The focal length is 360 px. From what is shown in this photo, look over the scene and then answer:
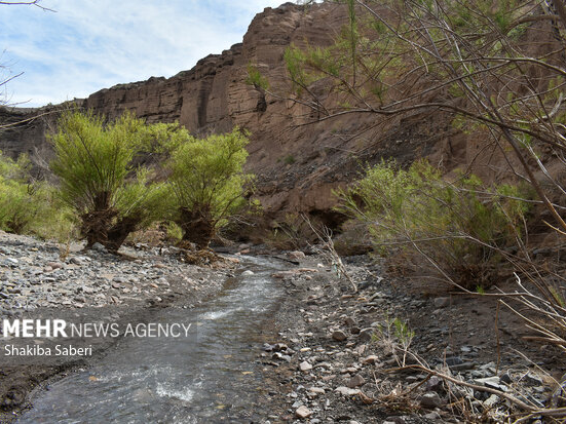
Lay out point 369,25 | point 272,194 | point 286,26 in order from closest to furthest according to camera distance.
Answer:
point 369,25 → point 272,194 → point 286,26

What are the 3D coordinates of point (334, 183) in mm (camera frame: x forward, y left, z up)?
(16174, -2310, 1292)

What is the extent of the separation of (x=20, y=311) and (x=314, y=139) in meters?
20.8

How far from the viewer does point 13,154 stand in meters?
42.6

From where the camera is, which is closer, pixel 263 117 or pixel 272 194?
pixel 272 194

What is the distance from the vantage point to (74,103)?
333 inches

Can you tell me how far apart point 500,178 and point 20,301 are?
23.3 feet

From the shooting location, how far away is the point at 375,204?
24.8ft

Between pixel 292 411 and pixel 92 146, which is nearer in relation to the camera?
pixel 292 411

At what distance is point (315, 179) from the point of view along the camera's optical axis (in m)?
17.3

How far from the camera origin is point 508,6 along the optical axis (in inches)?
84.0

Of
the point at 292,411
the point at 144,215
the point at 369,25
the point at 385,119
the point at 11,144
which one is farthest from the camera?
the point at 11,144

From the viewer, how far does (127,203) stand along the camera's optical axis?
858 centimetres

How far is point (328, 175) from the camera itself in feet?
55.6

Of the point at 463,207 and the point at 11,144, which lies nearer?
the point at 463,207

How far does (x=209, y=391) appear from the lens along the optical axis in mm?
2942

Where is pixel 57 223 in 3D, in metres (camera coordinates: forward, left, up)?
(9.96, 6.18, -0.31)

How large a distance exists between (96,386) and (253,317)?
8.29 feet

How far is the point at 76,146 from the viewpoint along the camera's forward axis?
25.6 feet

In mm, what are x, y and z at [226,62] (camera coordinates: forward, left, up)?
(36201, 5641, 15008)

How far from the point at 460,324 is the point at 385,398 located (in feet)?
4.60

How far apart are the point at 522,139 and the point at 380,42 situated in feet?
3.21

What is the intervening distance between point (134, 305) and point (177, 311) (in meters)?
0.60
